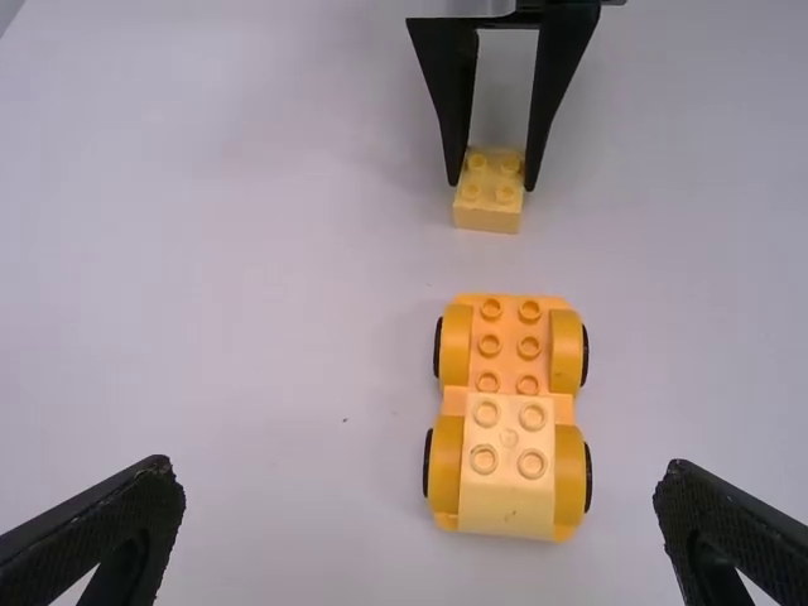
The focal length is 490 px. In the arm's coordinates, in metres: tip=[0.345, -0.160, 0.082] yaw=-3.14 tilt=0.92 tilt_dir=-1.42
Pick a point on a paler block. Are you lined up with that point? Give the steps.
Paler block: at (508, 461)
Going straight down, the gripper lands at: (461, 510)
Offset right in the image ≈ 0.017 m
Offset up in the image ≈ 0.015 m
Image right, in the arm's axes = (cos(yaw), sin(yaw)) = (cos(-3.14), sin(-3.14)) = (-1.000, -0.002)
Image up, in the arm's axes = (-sin(yaw), cos(yaw)) = (0.002, -1.000)
Move = offset right * image right + offset up * image up = 0.017 * (-1.000, -0.002) + 0.015 * (0.002, -1.000) = (-0.017, -0.015) m
Target = tip + move = (0.345, -0.160) + (-0.017, -0.015) = (0.328, -0.175) m
Distance to move = sqrt((-0.017)^2 + (-0.015)^2) = 0.023 m
Lined up (within 0.02 m)? 0.023 >= 0.02, so no
